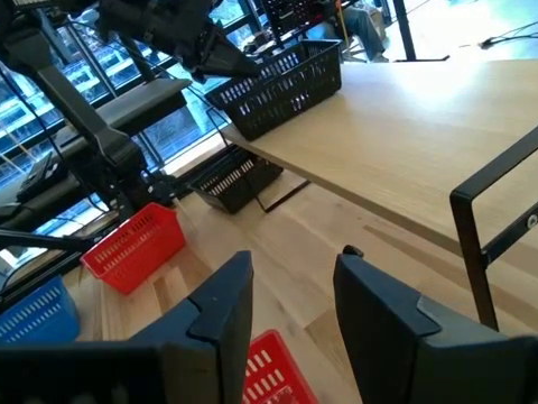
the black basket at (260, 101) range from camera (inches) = 17
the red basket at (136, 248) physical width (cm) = 14
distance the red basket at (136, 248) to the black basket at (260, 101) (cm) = 30
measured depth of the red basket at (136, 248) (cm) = 56
